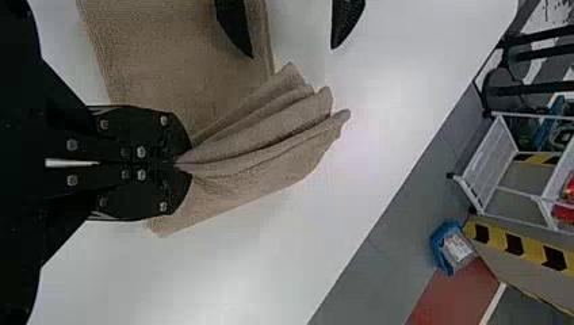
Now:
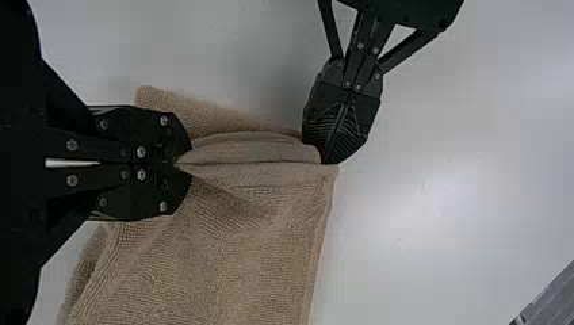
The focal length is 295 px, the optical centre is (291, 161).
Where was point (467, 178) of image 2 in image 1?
[385, 15]
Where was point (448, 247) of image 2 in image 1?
[382, 75]
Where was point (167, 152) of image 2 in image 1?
on the gripper
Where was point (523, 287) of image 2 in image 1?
[443, 102]
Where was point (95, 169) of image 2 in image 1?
on the gripper
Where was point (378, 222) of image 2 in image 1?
[323, 60]
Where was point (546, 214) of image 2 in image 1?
[450, 41]
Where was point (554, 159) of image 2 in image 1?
out of view
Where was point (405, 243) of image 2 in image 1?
[348, 75]
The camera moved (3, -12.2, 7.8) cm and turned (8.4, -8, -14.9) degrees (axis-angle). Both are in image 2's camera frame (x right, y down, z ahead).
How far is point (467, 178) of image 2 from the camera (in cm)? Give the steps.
Match in image 1: (385, 15)
Lens distortion: small
With the camera's turn undone = (385, 15) rotated by (-8.4, 8, 14.9) degrees = (456, 92)
Shift in y = 92 - 178 = -86 px
Pixels from centre = 92 - 161 = -69 px
Depth = (focal length * move down - pixels from centre * move ahead) / shift = (295 * (-12.2) - (-69) * 7.8) / (-86) = (-3599 - (-538.2)) / (-86) = -3060.8 / (-86) = 35.6 cm
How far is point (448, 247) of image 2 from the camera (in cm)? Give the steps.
Match in image 1: (382, 75)
Lens distortion: small
With the camera's turn undone = (382, 75) rotated by (-8.4, 8, 14.9) degrees = (441, 148)
Shift in y = 148 - 247 = -99 px
Pixels from centre = 148 - 161 = -13 px
Depth = (focal length * move down - pixels from centre * move ahead) / shift = (295 * (-12.2) - (-13) * 7.8) / (-99) = (-3599 - (-101.4)) / (-99) = -3497.6 / (-99) = 35.3 cm
